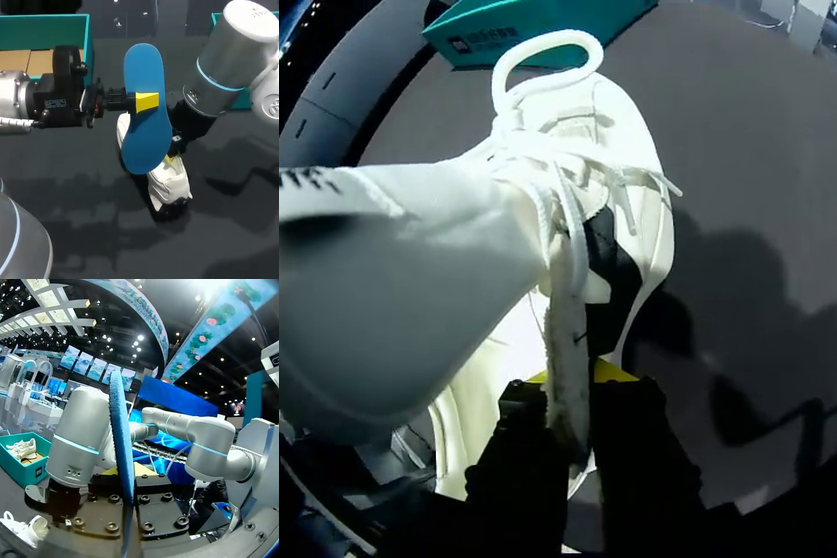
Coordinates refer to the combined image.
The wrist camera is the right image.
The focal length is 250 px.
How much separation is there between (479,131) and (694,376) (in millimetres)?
409

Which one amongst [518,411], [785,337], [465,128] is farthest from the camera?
[465,128]

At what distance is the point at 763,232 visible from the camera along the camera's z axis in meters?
0.170

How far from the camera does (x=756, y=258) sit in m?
0.172

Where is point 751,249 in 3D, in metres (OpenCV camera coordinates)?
(0.177, -0.026, 0.175)

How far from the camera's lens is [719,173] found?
0.617 ft

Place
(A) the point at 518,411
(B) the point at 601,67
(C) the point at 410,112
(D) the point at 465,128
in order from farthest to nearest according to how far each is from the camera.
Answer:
(C) the point at 410,112 → (D) the point at 465,128 → (B) the point at 601,67 → (A) the point at 518,411

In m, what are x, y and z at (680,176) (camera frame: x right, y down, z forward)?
(0.118, -0.100, 0.203)

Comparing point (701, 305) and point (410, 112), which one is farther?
point (410, 112)

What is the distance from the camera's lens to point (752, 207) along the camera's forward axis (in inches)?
6.87

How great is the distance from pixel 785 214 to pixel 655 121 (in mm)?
173

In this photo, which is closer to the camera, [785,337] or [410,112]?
[785,337]

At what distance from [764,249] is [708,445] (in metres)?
0.204

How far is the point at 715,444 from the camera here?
0.169 m

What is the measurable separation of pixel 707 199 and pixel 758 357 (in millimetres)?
160

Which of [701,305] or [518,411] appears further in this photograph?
[701,305]

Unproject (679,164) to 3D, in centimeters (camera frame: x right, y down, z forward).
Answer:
(11.9, -11.4, 20.4)

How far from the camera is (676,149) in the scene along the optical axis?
205 millimetres

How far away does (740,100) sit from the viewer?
6.83 inches

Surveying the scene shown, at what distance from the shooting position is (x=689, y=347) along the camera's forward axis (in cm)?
19.2

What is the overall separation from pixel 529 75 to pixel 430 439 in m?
0.603

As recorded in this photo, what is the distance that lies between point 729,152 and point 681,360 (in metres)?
0.216

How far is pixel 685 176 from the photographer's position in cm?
20.2
